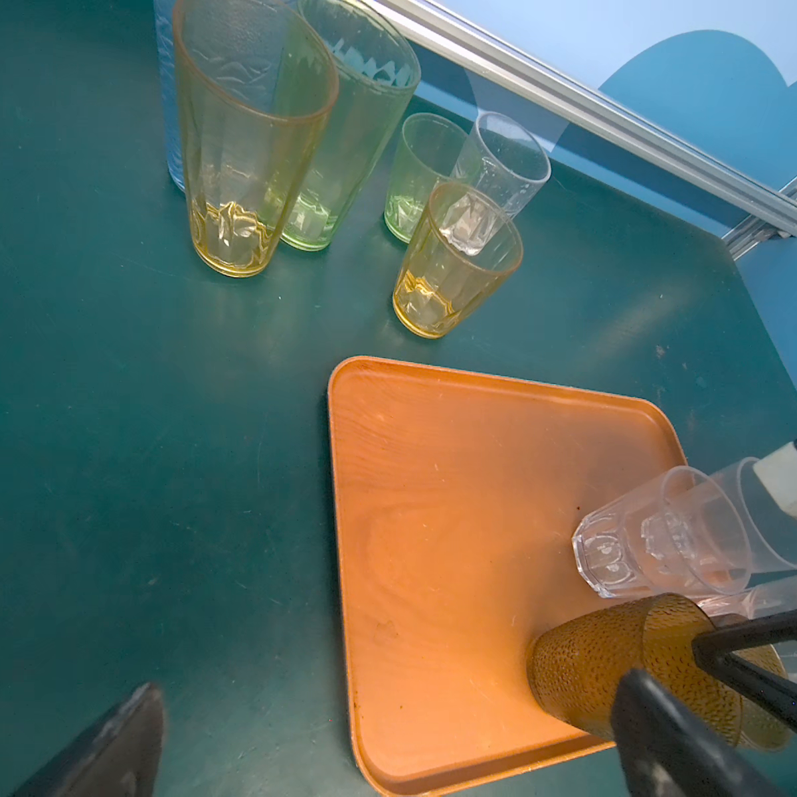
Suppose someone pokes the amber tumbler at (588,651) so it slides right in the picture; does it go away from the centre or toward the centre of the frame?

Away from the centre.

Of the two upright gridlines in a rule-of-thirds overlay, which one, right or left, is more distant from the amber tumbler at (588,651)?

Left.

